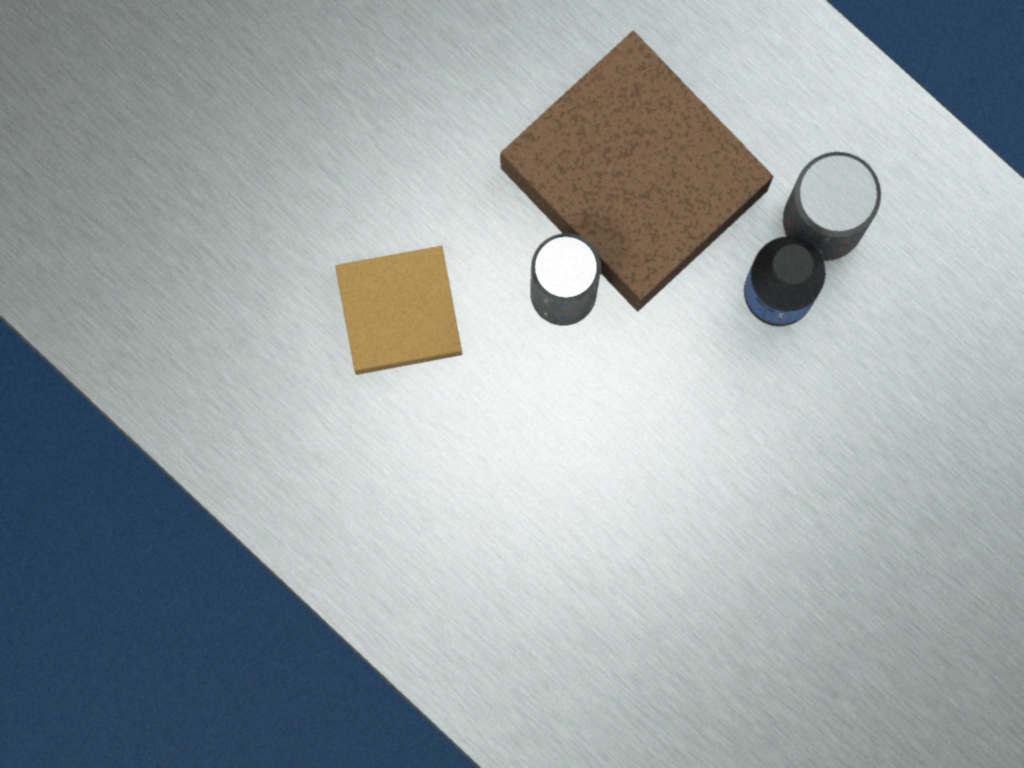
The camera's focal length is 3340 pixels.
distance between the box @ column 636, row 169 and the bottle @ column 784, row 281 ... 0.16 m
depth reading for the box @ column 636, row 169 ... 2.59 m
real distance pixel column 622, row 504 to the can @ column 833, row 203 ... 0.30 m
